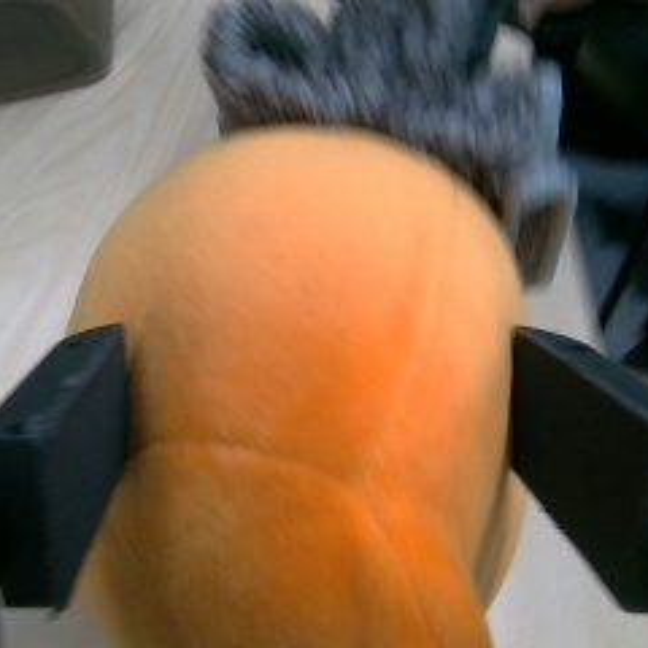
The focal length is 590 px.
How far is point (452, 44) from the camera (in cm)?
12.9
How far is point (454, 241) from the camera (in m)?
0.096
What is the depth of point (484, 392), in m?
0.090
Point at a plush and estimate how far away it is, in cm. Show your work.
Pixel: (301, 276)
Endpoints: (131, 387), (509, 383)
Size in the image = sqrt((509 - 131)^2 + (387 - 383)^2) = 378 px
Real size: about 6.1 cm
Depth = focal length * real size / size in the image = 590 * 6.1 / 378 = 9.5 cm
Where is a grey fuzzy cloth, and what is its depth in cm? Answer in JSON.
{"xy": [376, 68], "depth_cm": 12.8}
